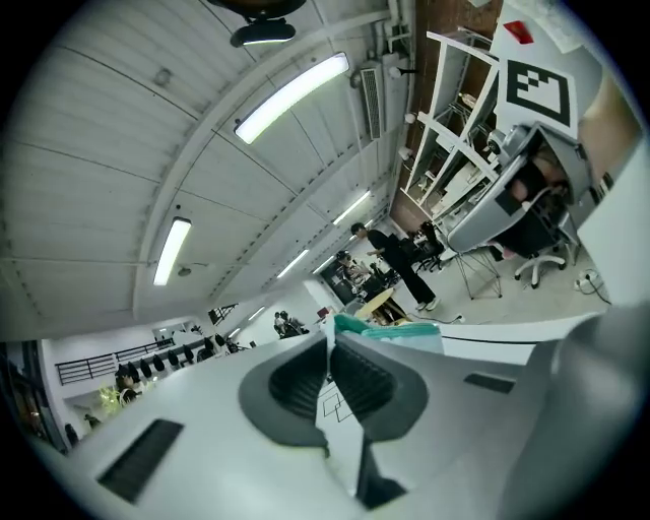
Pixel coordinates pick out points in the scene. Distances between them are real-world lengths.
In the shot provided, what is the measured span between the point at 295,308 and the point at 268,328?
1097 mm

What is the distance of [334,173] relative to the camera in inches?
97.74

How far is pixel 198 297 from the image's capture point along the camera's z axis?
3030 millimetres

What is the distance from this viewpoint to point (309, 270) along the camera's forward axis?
18.536 feet

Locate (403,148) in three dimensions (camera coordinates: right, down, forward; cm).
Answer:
(134.7, -190.8, 213.9)

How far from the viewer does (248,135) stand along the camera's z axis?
3.320ft

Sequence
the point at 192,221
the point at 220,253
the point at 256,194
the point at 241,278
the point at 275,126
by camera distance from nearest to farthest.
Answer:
the point at 275,126 → the point at 192,221 → the point at 256,194 → the point at 220,253 → the point at 241,278

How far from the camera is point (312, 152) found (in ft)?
6.667

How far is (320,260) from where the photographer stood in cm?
548.3

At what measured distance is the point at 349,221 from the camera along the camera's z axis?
494.5cm

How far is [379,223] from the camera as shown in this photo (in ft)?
17.322

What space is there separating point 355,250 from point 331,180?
2924 mm

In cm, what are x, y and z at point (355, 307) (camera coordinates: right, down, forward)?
(57.0, 90.3, 277.6)

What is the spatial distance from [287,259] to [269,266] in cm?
65.2

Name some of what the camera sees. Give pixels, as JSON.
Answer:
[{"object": "pouch", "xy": [397, 332]}]

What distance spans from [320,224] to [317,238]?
0.534 m

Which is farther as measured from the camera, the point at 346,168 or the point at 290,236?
the point at 290,236

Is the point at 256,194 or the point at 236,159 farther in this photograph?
the point at 256,194
